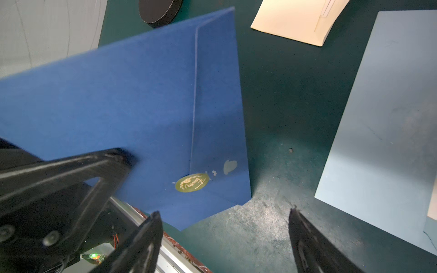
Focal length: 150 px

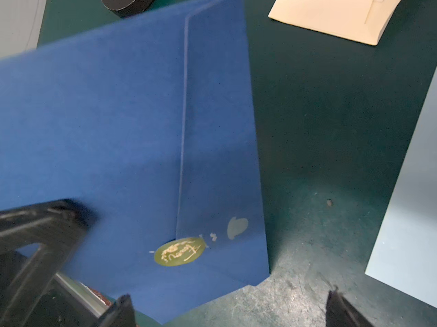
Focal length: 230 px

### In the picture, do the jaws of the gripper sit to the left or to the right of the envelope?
left

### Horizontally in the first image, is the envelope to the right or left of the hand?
right

